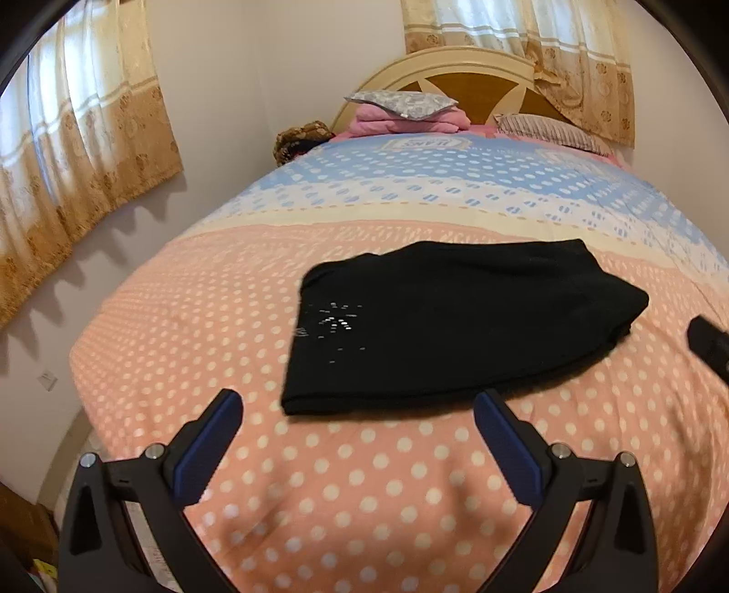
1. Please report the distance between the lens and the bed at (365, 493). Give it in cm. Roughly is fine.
About 14 centimetres
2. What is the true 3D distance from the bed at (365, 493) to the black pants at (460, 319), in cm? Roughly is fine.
About 14 centimetres
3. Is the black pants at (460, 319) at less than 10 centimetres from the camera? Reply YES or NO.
NO
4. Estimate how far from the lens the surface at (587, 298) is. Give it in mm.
About 174 millimetres
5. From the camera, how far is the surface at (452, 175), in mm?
About 529 millimetres
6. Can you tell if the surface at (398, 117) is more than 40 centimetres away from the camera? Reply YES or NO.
YES
